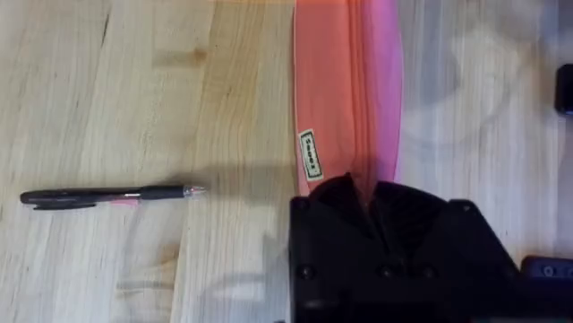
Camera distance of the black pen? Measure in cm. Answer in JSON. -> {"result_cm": 26.0}
